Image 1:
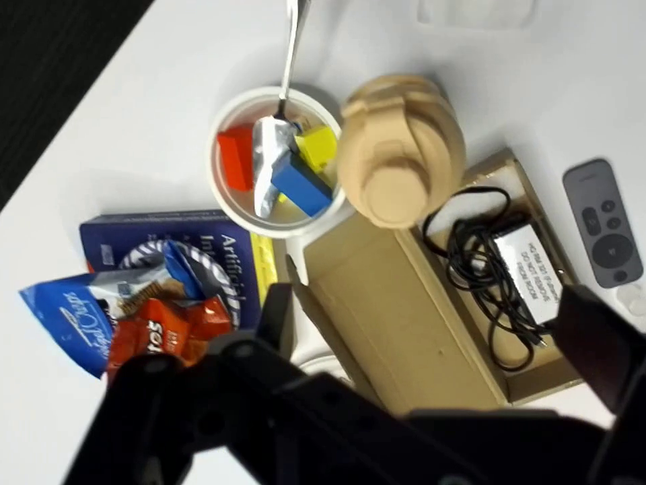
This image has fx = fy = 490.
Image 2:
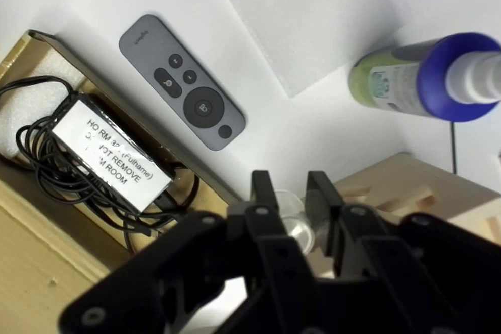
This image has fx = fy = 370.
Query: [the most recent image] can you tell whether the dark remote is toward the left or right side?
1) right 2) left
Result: 2) left
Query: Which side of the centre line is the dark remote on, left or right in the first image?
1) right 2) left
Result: 1) right
